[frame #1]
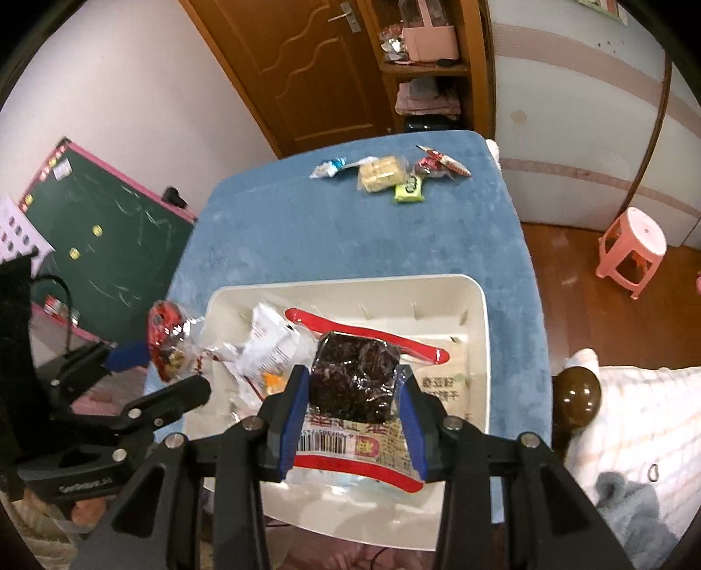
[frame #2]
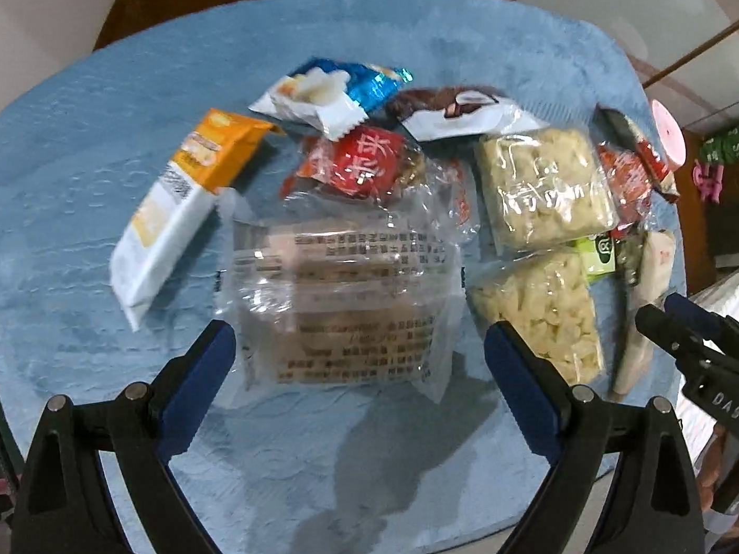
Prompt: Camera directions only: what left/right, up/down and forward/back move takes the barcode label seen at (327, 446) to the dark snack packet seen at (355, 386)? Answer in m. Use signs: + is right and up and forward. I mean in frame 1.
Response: 0.014, 0.036, -0.006

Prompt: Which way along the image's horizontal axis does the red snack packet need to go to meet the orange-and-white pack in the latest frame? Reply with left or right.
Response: left

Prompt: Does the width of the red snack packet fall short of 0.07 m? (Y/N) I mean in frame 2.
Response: Y

